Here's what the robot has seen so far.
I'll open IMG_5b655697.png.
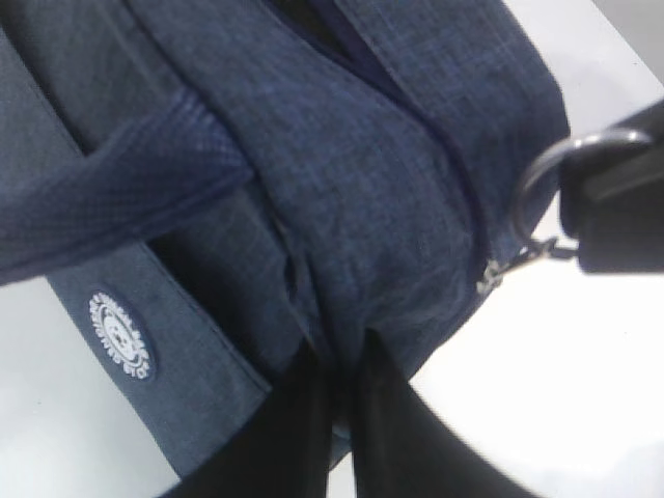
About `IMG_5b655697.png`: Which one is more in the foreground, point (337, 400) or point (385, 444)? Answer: point (385, 444)
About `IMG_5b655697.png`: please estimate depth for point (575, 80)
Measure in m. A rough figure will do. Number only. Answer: 0.50
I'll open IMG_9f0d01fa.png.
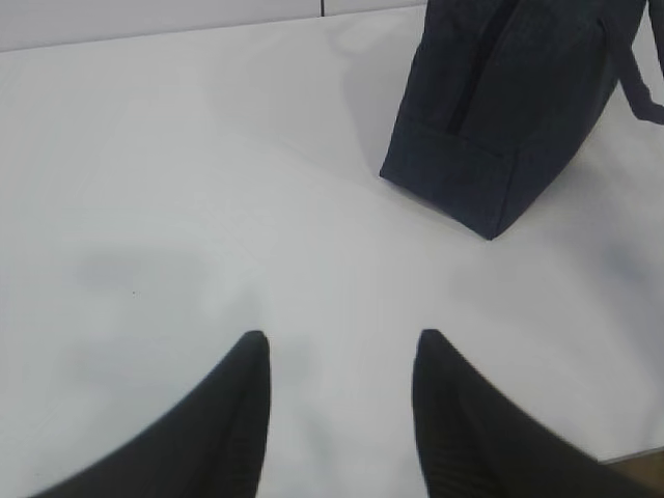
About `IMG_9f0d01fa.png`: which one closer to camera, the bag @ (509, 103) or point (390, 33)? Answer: bag @ (509, 103)
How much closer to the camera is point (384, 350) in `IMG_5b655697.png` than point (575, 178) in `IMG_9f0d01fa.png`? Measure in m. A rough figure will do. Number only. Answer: 0.38
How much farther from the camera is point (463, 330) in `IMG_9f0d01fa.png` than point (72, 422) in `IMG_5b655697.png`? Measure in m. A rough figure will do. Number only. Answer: 0.17
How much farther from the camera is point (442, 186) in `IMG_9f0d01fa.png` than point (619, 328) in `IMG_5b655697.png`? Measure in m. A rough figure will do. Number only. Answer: 0.07
